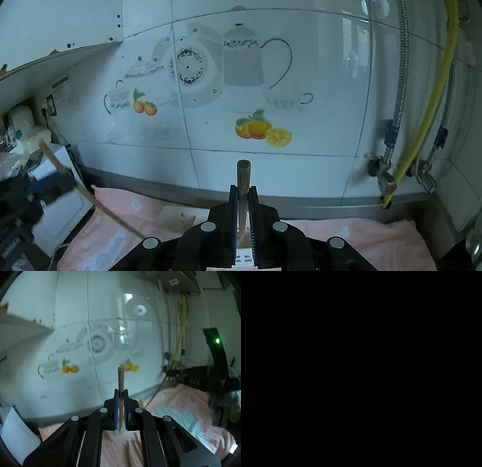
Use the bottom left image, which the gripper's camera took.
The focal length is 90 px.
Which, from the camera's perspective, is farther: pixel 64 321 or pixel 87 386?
pixel 87 386

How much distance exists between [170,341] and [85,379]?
48.6cm

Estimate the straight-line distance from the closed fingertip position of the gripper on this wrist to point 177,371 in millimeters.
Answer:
144

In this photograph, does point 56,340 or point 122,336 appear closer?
point 56,340

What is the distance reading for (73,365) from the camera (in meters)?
0.306

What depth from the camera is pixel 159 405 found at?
0.507 metres

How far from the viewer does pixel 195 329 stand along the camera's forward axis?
0.443m

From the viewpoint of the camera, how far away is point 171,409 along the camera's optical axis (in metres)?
0.455

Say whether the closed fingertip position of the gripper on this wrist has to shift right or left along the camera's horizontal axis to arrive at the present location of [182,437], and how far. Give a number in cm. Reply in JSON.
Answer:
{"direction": "right", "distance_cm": 4.6}

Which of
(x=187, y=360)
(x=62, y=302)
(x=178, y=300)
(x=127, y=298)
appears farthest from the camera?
(x=187, y=360)

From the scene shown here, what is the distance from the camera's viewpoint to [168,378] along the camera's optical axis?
21.91 inches

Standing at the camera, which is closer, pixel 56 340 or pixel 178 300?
pixel 56 340

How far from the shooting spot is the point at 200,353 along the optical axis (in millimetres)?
466

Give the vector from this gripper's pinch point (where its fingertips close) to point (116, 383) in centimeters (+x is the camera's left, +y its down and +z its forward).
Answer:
(2.3, 2.9, 27.4)

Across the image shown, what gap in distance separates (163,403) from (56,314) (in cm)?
70.4

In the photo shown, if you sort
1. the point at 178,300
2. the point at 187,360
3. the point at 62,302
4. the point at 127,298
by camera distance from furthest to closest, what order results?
the point at 187,360 → the point at 178,300 → the point at 127,298 → the point at 62,302

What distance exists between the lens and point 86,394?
361 millimetres

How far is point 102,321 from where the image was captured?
302 mm

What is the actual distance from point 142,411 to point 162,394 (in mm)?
524

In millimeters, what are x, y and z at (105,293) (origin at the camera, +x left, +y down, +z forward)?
(62, -290, 265)

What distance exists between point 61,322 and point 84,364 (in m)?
0.180

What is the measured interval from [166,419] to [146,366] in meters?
0.401

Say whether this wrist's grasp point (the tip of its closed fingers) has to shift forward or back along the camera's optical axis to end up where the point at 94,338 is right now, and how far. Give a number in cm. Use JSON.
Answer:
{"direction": "forward", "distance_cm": 18.0}

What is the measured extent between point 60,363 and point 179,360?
64.7cm

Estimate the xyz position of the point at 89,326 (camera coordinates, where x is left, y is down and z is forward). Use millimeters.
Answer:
(112, -147, 289)

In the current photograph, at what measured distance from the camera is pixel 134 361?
410mm

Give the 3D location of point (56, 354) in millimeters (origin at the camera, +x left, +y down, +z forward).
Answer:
(230, -48, 266)
